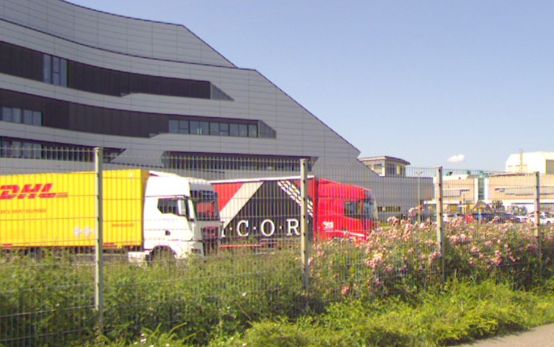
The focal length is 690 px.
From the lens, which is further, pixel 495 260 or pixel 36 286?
pixel 495 260

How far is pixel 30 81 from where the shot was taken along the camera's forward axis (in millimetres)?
64654

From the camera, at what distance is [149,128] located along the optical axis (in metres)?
77.1

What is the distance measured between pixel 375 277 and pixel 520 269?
3288 mm

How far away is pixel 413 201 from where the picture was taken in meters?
9.28

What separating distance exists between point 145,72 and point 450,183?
231ft

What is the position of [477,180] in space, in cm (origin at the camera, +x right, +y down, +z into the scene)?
(300, 11, 1017)

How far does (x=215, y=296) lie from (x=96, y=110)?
67885 mm

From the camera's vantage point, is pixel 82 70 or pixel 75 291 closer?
pixel 75 291

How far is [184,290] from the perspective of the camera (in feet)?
27.7

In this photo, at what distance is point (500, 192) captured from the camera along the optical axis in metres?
10.5

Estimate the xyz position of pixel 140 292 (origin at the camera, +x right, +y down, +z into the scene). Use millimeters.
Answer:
(-1428, 1204, 7304)

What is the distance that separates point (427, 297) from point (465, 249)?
5.21 ft

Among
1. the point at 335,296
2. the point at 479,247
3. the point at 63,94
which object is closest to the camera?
the point at 335,296

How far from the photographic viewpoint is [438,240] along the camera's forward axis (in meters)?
9.63

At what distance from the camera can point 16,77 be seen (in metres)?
63.0

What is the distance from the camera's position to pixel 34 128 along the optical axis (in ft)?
214

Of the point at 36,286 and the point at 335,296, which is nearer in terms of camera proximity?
the point at 36,286

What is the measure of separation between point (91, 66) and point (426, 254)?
6724cm

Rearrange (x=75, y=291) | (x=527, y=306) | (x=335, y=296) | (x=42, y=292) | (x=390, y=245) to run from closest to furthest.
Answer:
(x=42, y=292), (x=75, y=291), (x=335, y=296), (x=527, y=306), (x=390, y=245)

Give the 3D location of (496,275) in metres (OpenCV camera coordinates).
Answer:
(3.36, 1.51, 10.40)

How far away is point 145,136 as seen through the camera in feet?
251

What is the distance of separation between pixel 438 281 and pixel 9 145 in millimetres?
59333
